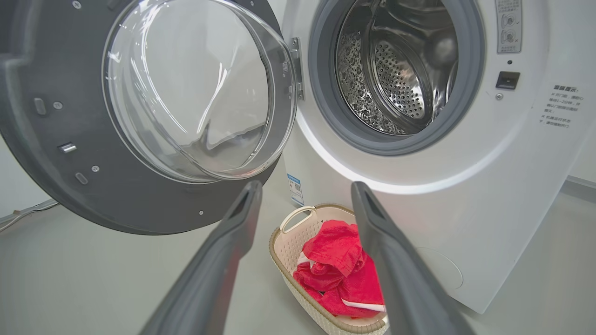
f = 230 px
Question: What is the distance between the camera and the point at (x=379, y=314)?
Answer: The camera is 0.449 m from the point at (x=379, y=314).

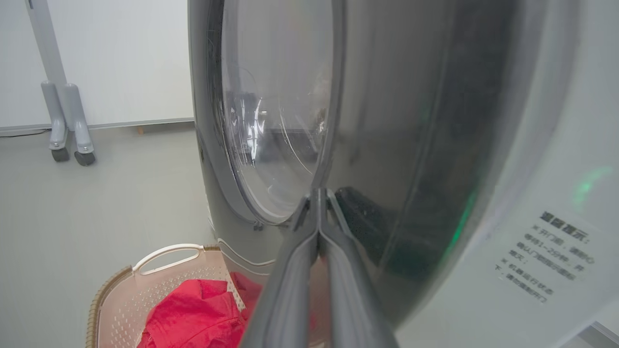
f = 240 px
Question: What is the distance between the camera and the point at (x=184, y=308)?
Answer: The camera is 0.318 m from the point at (x=184, y=308).

